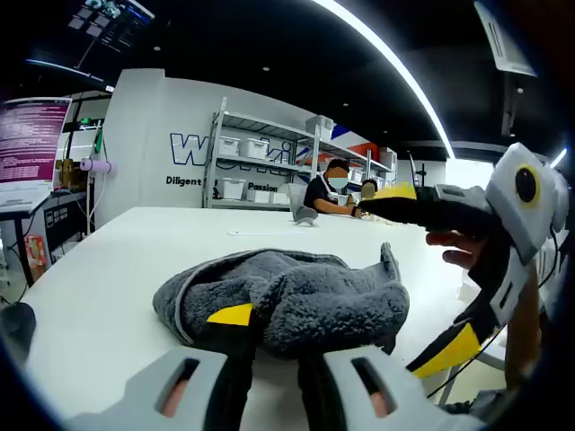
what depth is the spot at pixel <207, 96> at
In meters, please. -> About 2.297 meters from the camera.
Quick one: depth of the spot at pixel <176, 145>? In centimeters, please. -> Its depth is about 223.8 centimeters.
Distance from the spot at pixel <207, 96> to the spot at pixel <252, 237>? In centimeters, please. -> I'd say 276.7 centimeters.
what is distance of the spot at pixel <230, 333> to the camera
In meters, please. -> Estimated at 0.078 meters.
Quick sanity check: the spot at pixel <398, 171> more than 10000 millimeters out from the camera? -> no
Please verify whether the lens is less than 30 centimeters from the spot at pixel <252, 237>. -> no
